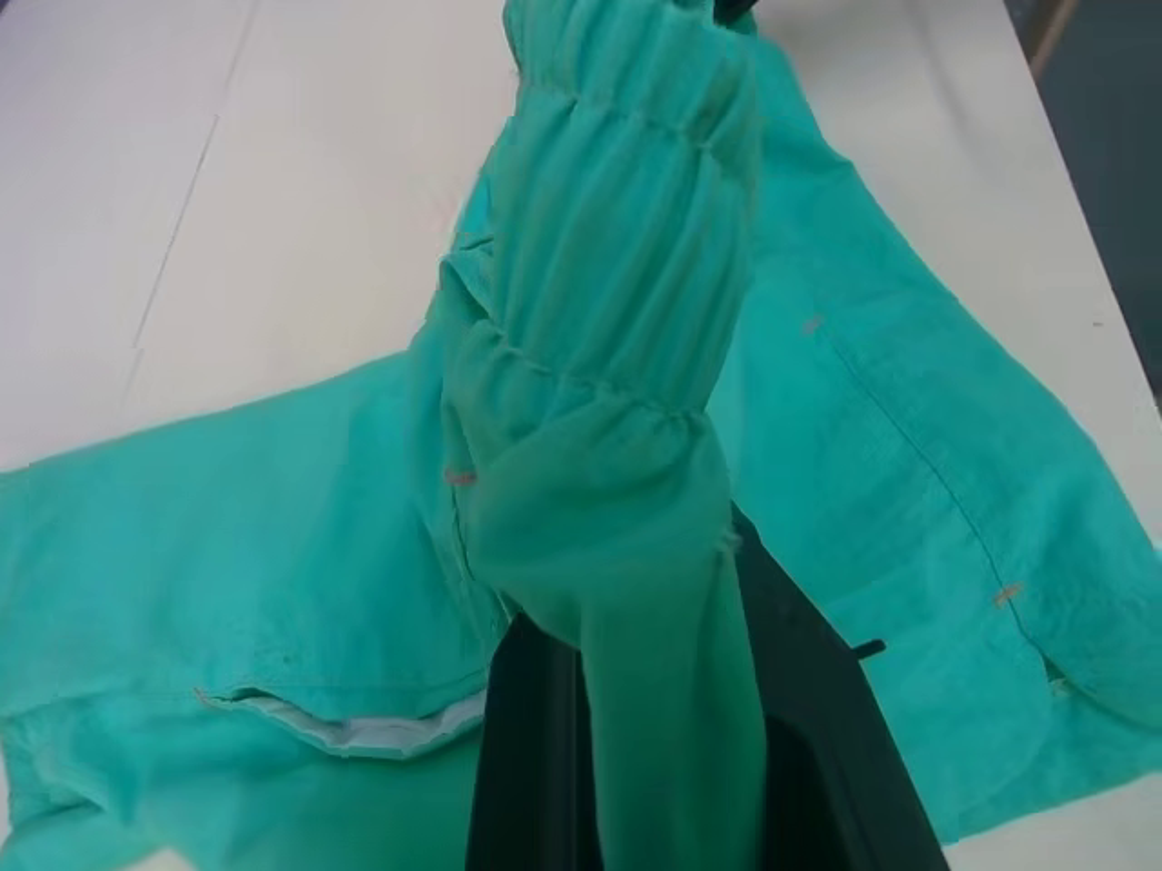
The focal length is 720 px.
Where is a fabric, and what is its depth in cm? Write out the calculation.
Location: (240, 585)
Edge pixels: (131, 435), (1084, 435)
Span in pixels = 1084 - 131 = 953 px
Actual span ~ 30.9 cm
Distance from the camera = focal length * actual span / span in pixels = 720 * 30.9 / 953 = 23.3 cm
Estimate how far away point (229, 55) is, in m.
0.374
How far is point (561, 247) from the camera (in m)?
0.064
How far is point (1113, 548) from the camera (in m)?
0.174
